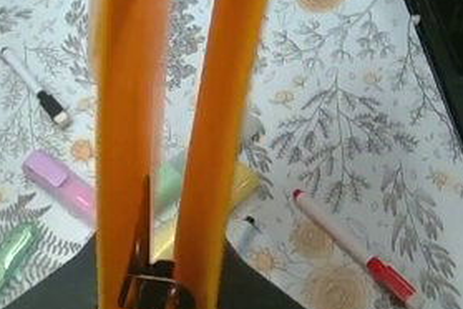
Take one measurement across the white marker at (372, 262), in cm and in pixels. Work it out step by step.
Real size ≈ 11.1 cm
Edges: (295, 190), (420, 307)
Size in the image = √((420 − 295)² + (307 − 190)²) = 171 px
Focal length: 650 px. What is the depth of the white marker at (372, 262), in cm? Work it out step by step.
Distance = focal length × real size / size in the image = 650 × 11.1 / 171 = 42.2 cm
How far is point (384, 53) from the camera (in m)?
0.512
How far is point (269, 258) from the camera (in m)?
0.451
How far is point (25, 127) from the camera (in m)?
0.557
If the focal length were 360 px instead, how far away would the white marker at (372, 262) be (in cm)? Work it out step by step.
Distance = focal length × real size / size in the image = 360 × 11.1 / 171 = 23.4 cm
